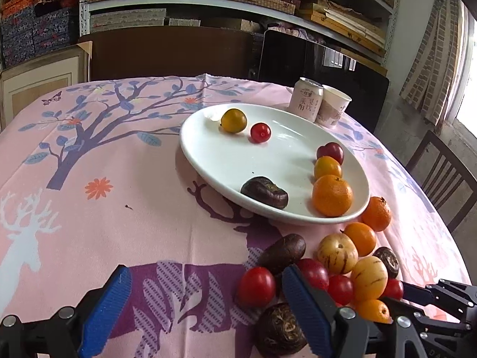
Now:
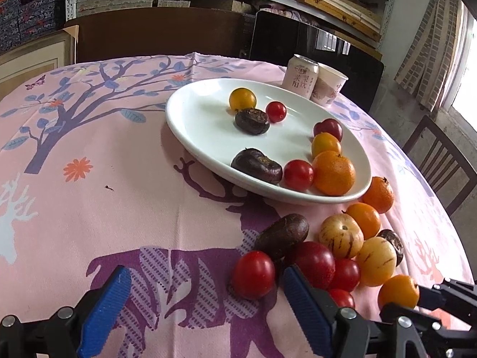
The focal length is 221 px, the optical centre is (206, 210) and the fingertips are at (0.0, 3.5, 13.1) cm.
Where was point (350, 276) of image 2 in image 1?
[345, 291]
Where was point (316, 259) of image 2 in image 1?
[311, 274]
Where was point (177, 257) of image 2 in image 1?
[190, 270]
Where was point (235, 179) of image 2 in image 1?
[242, 202]
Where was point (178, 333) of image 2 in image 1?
[189, 336]
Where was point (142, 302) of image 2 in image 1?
[158, 309]
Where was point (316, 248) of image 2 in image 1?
[311, 265]
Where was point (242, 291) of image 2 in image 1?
[245, 301]
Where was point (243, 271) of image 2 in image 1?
[247, 284]
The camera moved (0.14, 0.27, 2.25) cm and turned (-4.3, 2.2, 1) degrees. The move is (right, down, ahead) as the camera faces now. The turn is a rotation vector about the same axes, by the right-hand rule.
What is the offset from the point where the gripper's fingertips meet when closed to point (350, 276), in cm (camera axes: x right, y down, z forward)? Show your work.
In image 1: (345, 291)
Lens distortion: large, but it has little effect on this depth
Without the rotation = (345, 291) rotated by (4.3, -2.2, -1) degrees = (332, 269)
Parallax in x = 332 - 350 = -18 px
Pixels from centre = 332 - 206 = 126 px
Depth = (focal length × move right - pixels from centre × move ahead) / parallax = (221 × 0.14 - 126 × 2.25) / (-18) = (30.94 - 283.5) / (-18) = -252.56 / (-18) = 14.0 cm
Right of the camera ≈ 11.2 cm
Down from the camera ≈ 5.1 cm
Offset = (right, down, depth) - fingertips = (11.2, 5.1, 14.0) - (0.0, 3.5, 13.1) = (11.2, 1.6, 0.9) cm
Between the fingers? no
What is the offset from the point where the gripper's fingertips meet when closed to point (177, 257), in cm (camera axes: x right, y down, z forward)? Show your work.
In image 1: (190, 270)
Lens distortion: small
Without the rotation = (190, 270) rotated by (4.3, -2.2, -1) degrees = (183, 253)
Parallax in x = 183 - 177 = 6 px, too small to triangulate
Estimated depth ≈ 15.3 cm
Right of the camera = (x - centre x) × depth / focal length = (177 - 206) × 15.3 / 221 = -2.0 cm
Down from the camera = (y - centre y) × depth / focal length = (257 - 210) × 15.3 / 221 = 3.3 cm
Offset = (right, down, depth) - fingertips = (-2.0, 3.3, 15.3) - (0.0, 3.5, 13.1) = (-2.0, -0.2, 2.2) cm
Between the fingers? no
